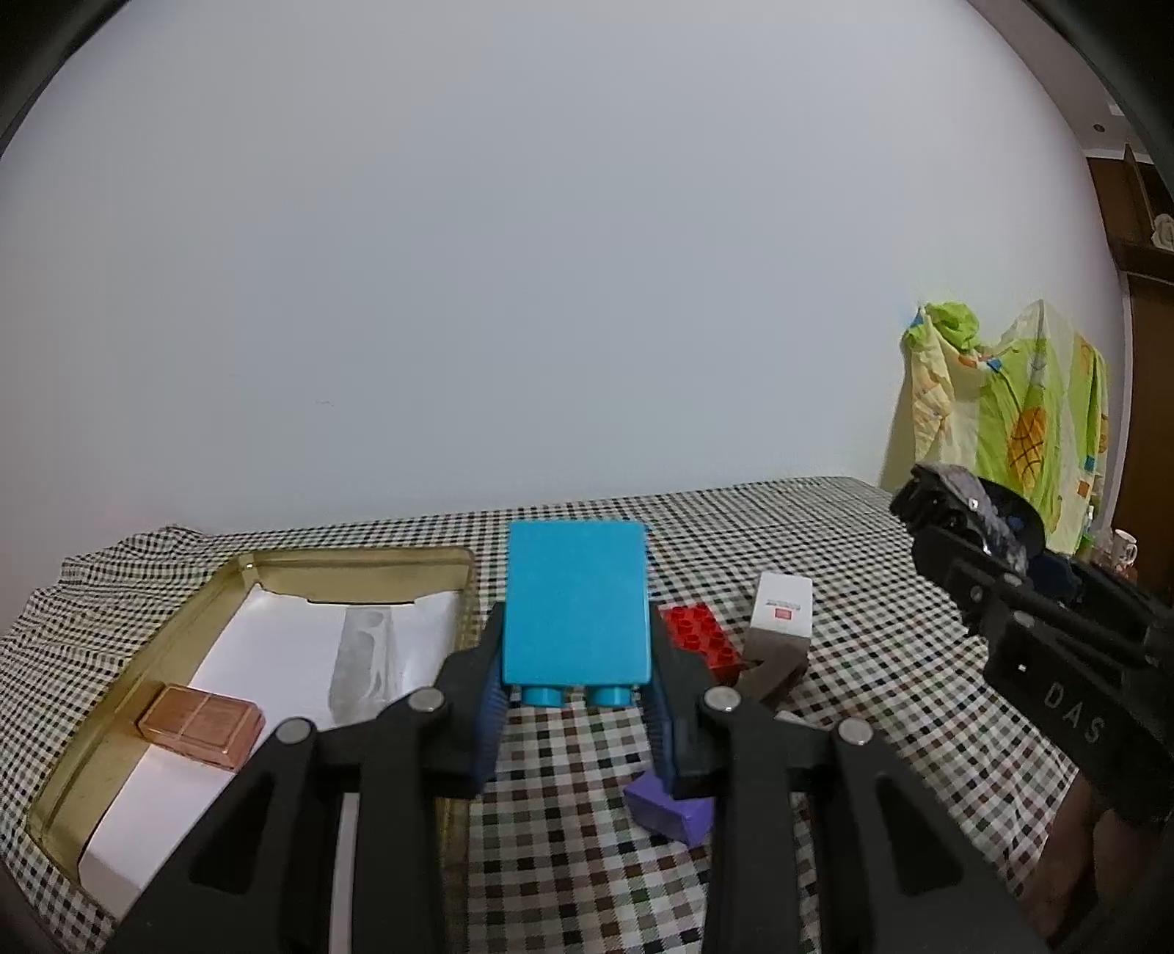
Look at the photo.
(1) need width of the light blue block located at (x=577, y=577)
Give it in mm.
Solution: 31
(2) What is the Euclidean distance between the copper-coloured box located at (x=226, y=740) and the light blue block located at (x=577, y=577), in mm?
Solution: 172
(3) I'm wondering how far the purple block located at (x=682, y=820) is from the gold tray located at (x=320, y=568). Give it in mm.
Solution: 260
